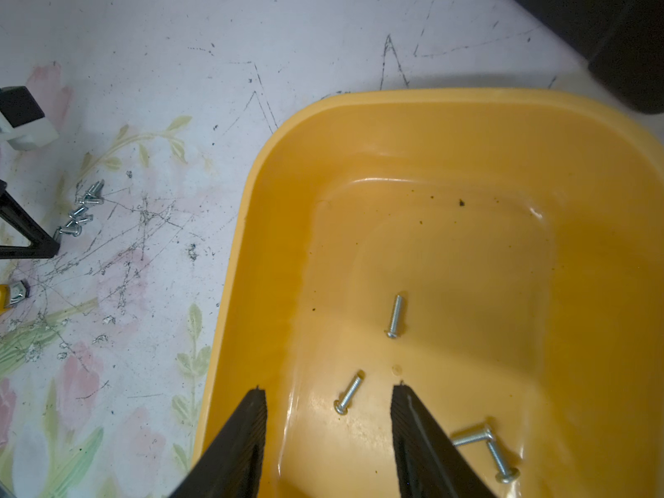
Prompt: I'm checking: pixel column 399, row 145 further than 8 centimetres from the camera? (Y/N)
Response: Y.

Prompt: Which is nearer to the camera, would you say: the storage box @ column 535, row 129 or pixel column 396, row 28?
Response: storage box @ column 535, row 129

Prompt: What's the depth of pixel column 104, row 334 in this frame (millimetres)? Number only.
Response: 255

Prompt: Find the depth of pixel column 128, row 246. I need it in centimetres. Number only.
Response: 25.5

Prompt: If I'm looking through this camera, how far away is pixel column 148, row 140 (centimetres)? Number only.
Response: 26.0

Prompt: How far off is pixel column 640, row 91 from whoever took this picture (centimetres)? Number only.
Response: 13.3

